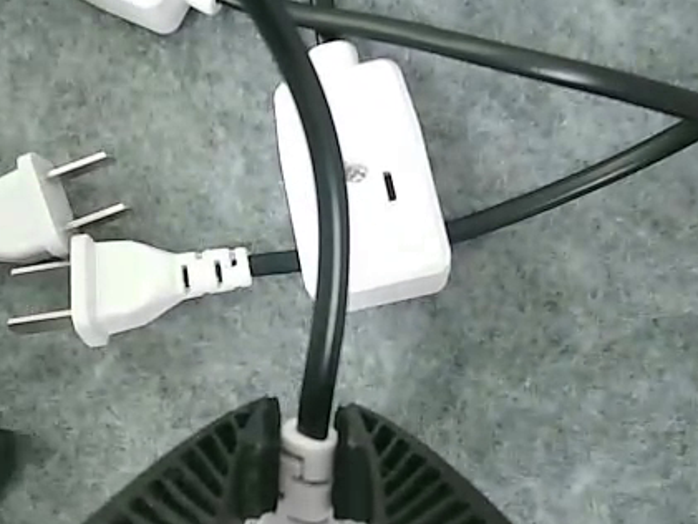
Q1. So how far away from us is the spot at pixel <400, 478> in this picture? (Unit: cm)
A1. About 10.9 centimetres.

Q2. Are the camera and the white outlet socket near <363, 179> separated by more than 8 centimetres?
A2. Yes

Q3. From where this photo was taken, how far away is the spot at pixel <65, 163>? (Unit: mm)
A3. The depth is 182 millimetres.

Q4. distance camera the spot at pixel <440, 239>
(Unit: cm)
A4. The spot at pixel <440, 239> sits about 15.1 centimetres away.

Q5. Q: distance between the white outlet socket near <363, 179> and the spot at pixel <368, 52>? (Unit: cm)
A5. It's about 4.0 centimetres.

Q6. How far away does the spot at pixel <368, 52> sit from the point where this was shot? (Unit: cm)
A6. Estimated at 18.0 centimetres.

